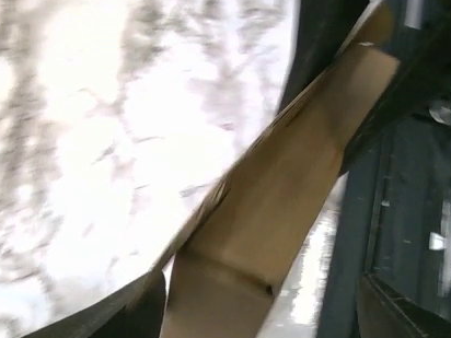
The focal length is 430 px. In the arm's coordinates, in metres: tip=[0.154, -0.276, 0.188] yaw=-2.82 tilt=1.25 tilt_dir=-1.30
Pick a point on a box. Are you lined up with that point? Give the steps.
Box: at (275, 218)
Going straight down, the gripper lands at: (259, 282)
Offset right in the image ≈ 0.003 m
Offset up in the image ≈ 0.020 m
Image right, in the arm's axes = (cos(yaw), sin(yaw)) = (cos(-2.82), sin(-2.82)) = (-0.949, -0.316)
Image up, in the arm's axes = (-sin(yaw), cos(yaw)) = (0.316, -0.949)
Move = offset right × image right + offset up × image up = 0.003 × (-0.949, -0.316) + 0.020 × (0.316, -0.949) = (0.003, -0.020) m
New position = tip + move = (0.154, -0.276) + (0.003, -0.020) = (0.157, -0.296) m
Distance to move = √(0.003² + (-0.020)²) = 0.02022 m
Lined up (within 0.02 m)? 0.02022 ≥ 0.02, so no
